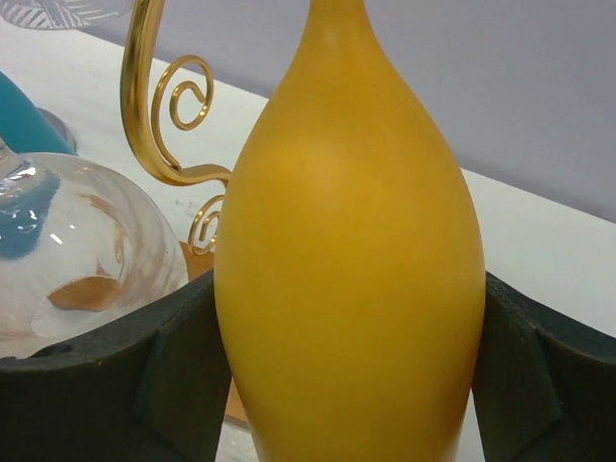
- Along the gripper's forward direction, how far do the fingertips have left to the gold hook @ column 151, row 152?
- 2.2 inches
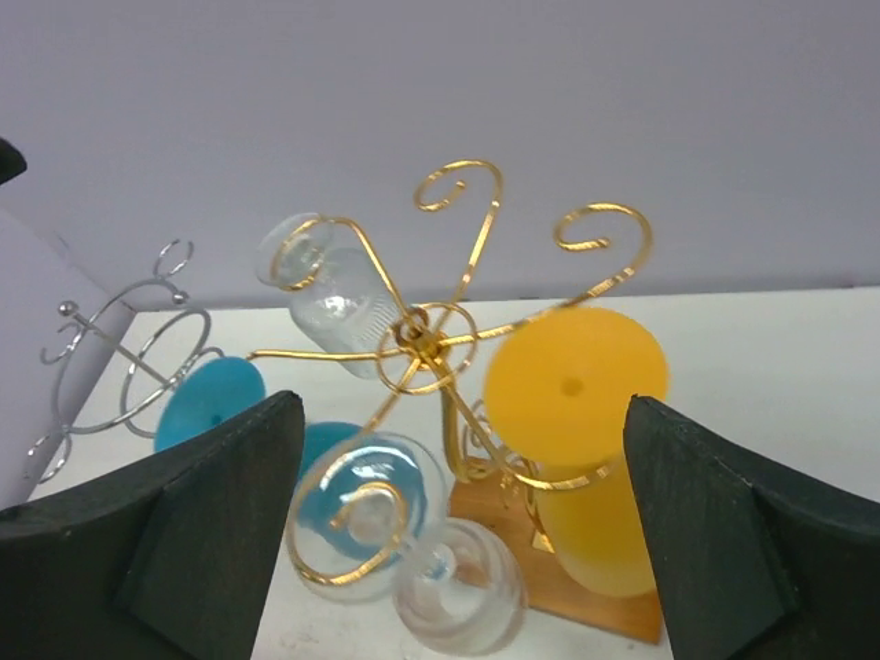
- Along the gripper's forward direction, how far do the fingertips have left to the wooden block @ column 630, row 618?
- 1.9 inches
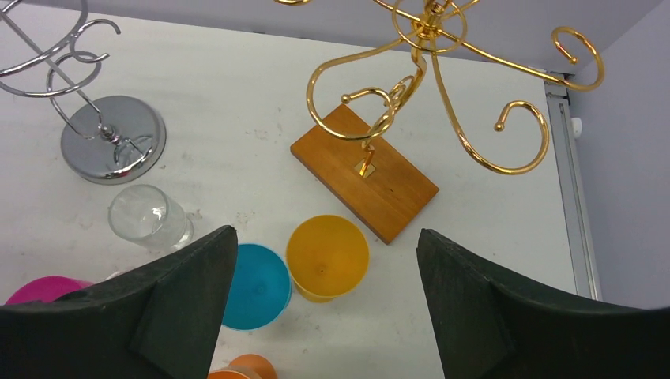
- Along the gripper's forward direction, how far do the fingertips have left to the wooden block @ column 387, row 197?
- 9.6 inches
